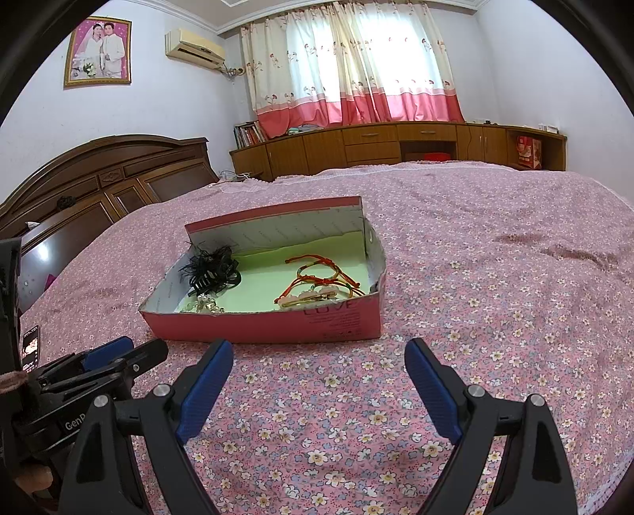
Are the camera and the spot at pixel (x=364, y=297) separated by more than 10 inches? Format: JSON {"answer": false}
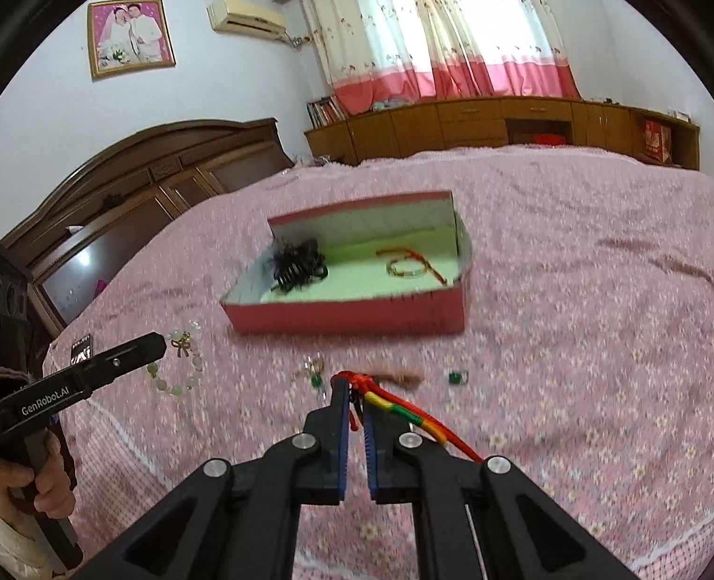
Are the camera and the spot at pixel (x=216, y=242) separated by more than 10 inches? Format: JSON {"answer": true}
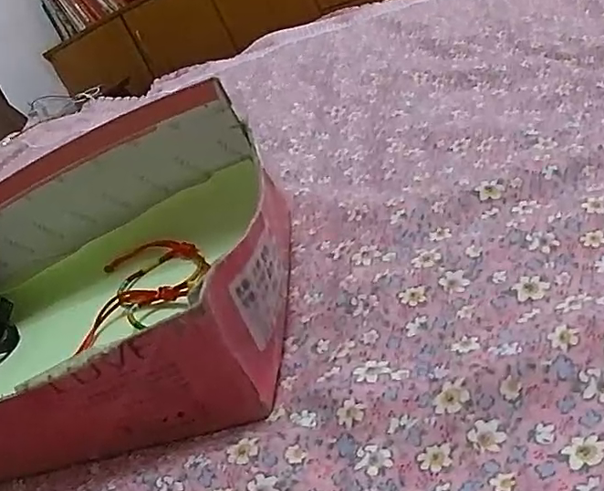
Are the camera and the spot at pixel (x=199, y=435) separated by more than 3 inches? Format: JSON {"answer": true}
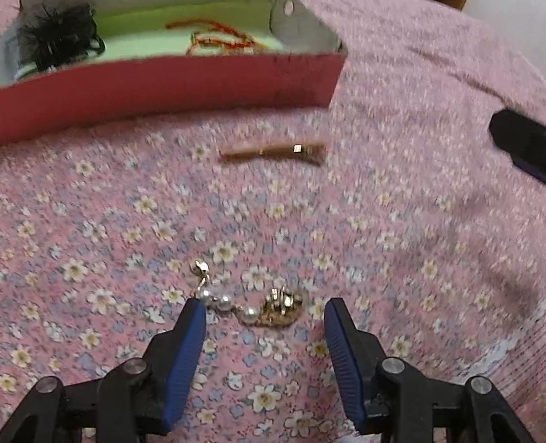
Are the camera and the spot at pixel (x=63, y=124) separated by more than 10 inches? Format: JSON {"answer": false}
